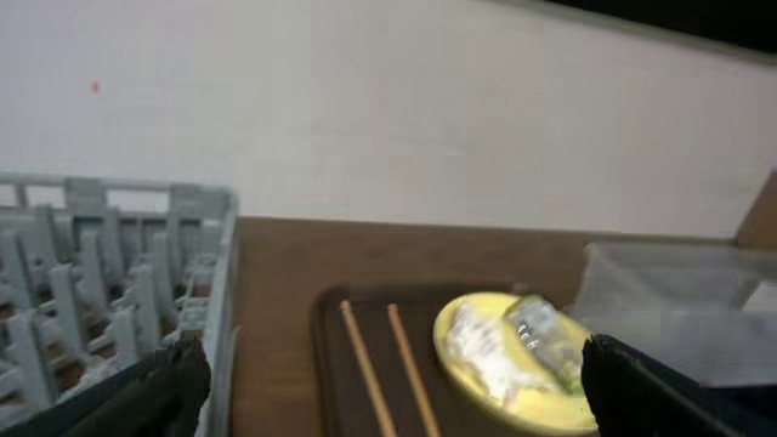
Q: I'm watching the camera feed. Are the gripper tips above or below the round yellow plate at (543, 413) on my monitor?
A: above
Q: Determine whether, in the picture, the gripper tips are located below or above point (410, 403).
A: above
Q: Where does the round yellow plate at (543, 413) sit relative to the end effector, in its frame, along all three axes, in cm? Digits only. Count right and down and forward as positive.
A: [13.4, 23.2, 16.4]
